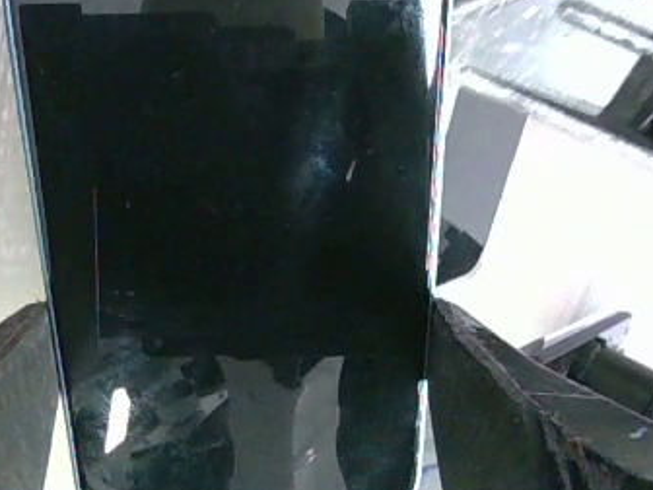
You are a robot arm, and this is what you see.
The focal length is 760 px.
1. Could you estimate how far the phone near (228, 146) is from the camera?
0.123 metres
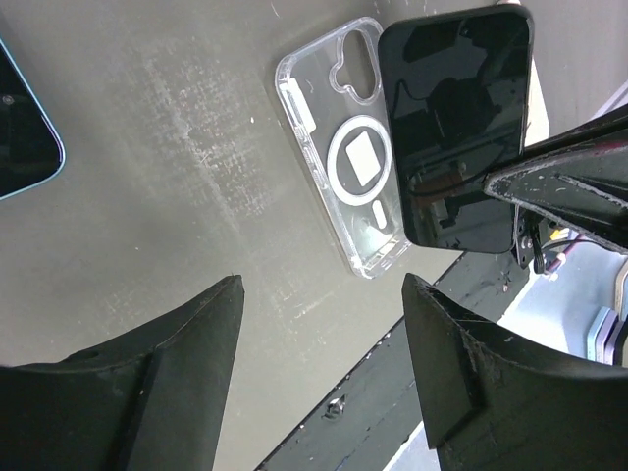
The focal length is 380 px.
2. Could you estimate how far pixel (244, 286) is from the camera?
0.210 metres
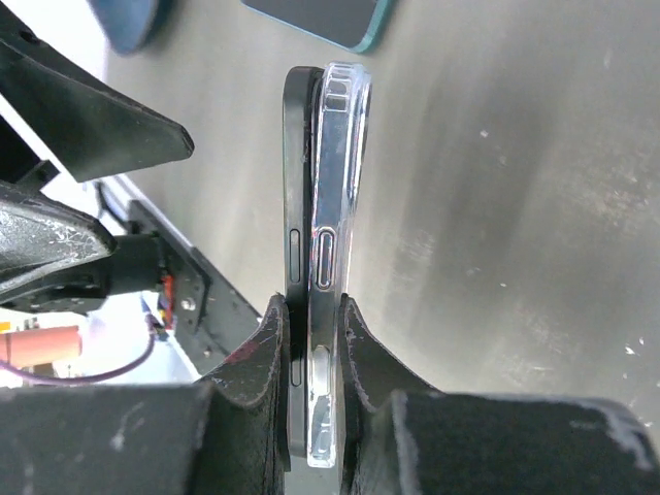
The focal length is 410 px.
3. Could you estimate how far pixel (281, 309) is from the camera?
0.125 metres
